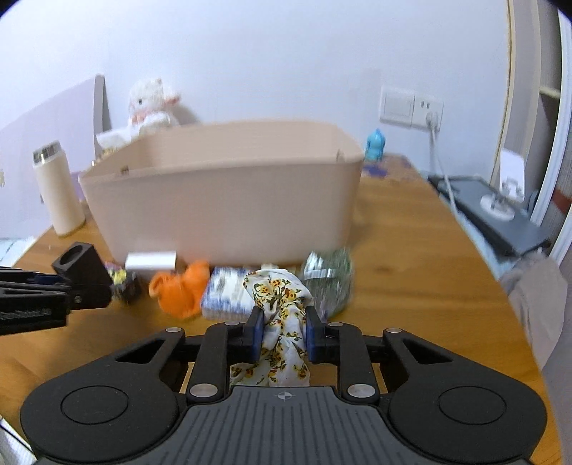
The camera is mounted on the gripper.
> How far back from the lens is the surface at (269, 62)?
21.3 in.
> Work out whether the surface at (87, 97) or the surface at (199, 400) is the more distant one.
The surface at (87, 97).
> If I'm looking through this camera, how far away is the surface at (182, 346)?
3.3 in.
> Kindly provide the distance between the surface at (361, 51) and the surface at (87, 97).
31.1 in.
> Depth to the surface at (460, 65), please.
18.0 in.
